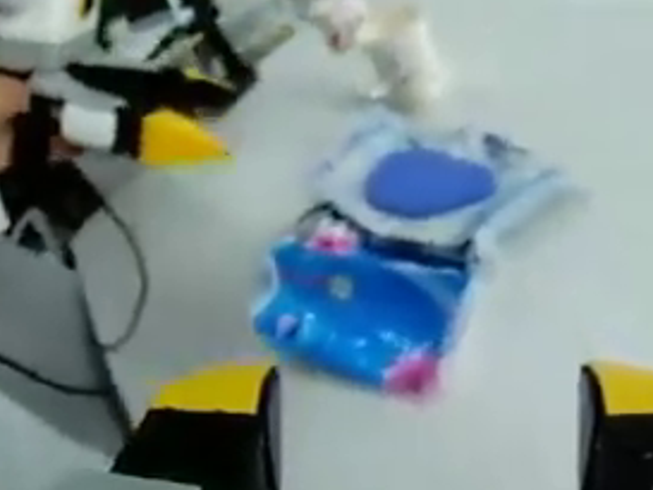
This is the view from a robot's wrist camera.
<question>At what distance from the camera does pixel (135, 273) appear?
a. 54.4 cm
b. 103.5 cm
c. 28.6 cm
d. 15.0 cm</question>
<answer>a</answer>
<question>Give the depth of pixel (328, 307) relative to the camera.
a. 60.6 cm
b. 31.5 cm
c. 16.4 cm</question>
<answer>b</answer>
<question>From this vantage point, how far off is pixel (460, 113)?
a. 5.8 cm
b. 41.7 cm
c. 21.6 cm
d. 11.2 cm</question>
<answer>b</answer>
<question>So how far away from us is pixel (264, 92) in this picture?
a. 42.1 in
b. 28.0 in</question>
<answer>b</answer>
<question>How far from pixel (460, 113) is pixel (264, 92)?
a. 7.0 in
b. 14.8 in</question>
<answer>b</answer>
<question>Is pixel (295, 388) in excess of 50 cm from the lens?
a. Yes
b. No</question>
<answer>b</answer>
